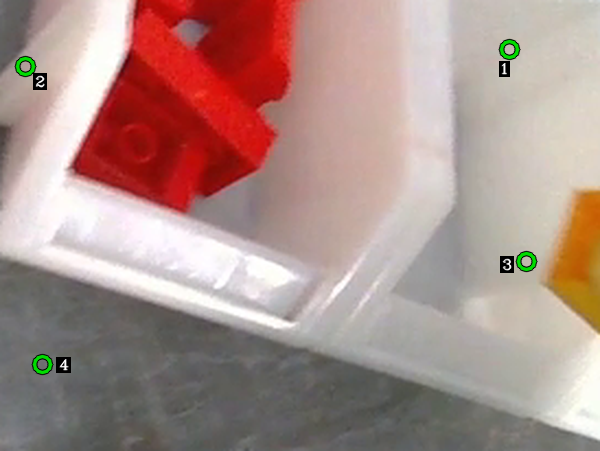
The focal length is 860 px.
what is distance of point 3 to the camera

roughly 38.0 centimeters

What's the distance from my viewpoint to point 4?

roughly 25.6 centimeters

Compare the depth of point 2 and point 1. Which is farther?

point 1

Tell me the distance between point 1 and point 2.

roughly 25.0 centimeters

